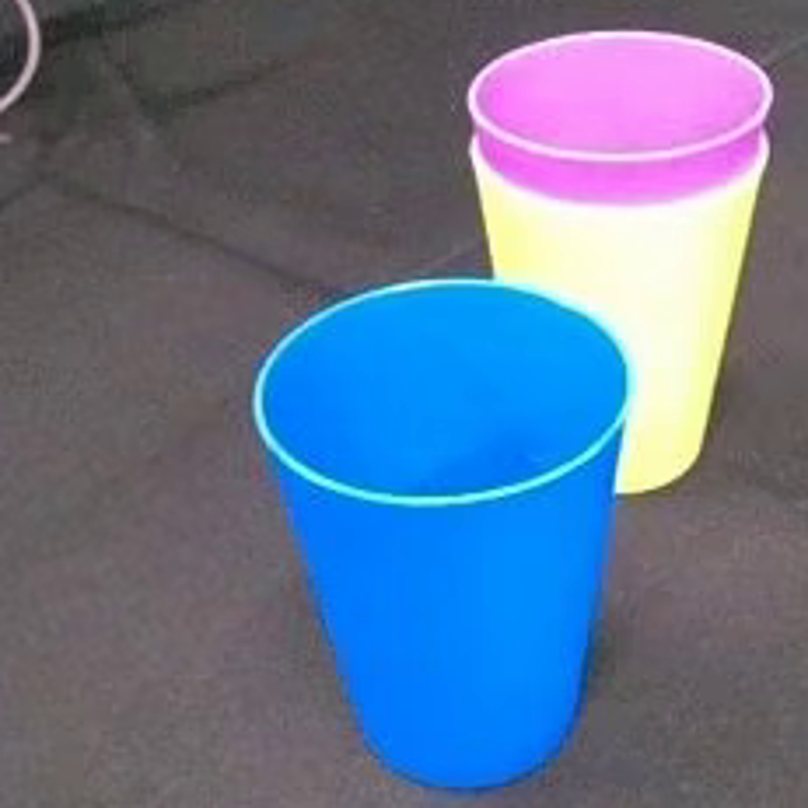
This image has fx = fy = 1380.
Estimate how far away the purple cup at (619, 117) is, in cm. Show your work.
Physical span ≈ 6.2 cm
Opposite edges: (470, 117), (764, 117)
Apparent span = 764 − 470 = 294 px
Depth = focal length × physical span / apparent span = 1380 × 6.2 / 294 = 29.1 cm
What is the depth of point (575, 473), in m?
0.21
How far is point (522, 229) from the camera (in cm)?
28.7
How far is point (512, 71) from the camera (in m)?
0.31
